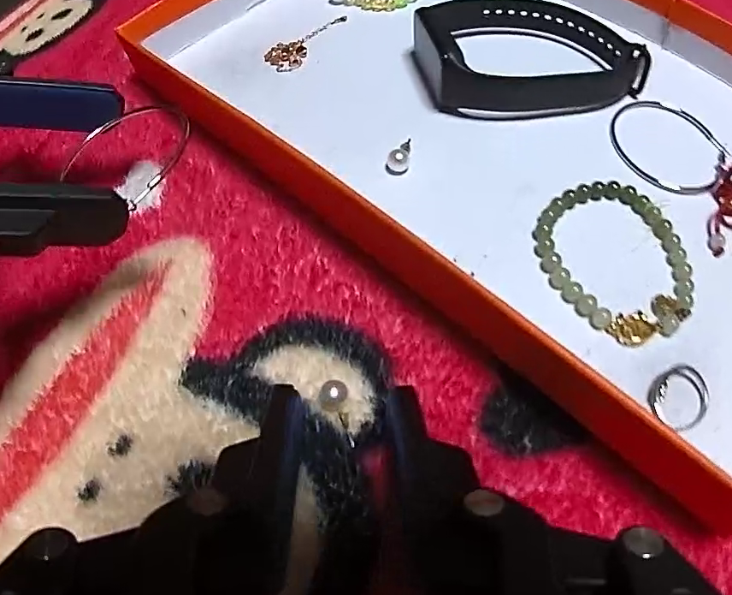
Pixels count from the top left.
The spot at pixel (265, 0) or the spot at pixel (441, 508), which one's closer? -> The spot at pixel (441, 508)
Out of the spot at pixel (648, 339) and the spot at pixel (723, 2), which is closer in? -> The spot at pixel (648, 339)
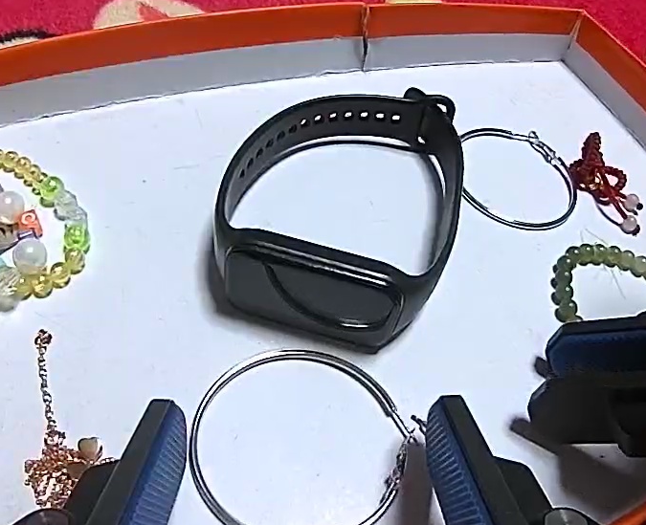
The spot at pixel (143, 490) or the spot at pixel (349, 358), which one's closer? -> The spot at pixel (143, 490)
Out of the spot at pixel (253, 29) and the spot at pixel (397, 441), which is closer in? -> The spot at pixel (397, 441)
